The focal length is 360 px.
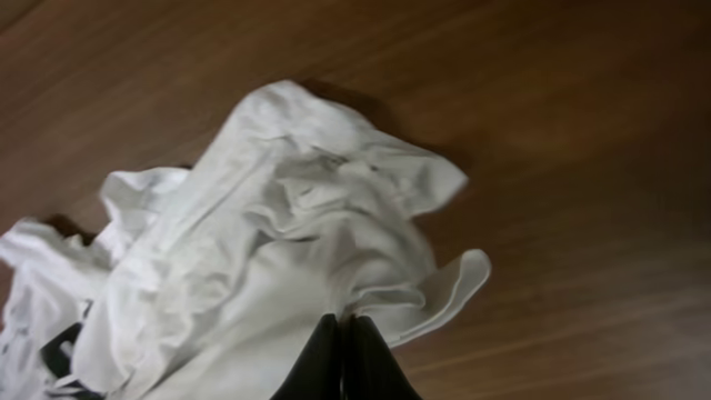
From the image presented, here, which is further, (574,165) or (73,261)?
(73,261)

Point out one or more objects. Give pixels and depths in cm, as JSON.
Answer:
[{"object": "bunched shirt", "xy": [279, 235], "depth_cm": 29.2}]

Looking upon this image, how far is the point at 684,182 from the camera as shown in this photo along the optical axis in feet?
0.78

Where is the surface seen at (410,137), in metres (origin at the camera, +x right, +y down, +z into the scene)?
(0.046, -0.049, 0.287)

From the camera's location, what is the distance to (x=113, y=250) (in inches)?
13.72

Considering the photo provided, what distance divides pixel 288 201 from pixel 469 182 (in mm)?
142

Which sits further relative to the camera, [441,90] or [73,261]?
[73,261]

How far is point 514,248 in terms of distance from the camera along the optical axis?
270 millimetres

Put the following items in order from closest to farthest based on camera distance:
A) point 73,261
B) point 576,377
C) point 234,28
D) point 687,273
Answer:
1. point 687,273
2. point 576,377
3. point 234,28
4. point 73,261

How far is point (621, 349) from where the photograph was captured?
0.830 ft

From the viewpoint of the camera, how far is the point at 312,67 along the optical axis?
0.31 meters

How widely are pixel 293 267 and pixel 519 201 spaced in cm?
17.9

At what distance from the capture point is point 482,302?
0.28 metres

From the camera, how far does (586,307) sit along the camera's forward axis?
25.8 centimetres

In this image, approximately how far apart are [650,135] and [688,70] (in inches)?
1.77

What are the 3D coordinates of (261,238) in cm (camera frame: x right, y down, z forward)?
(-7.5, 3.3, 29.8)

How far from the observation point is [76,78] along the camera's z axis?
383 mm

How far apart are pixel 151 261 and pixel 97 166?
0.14m
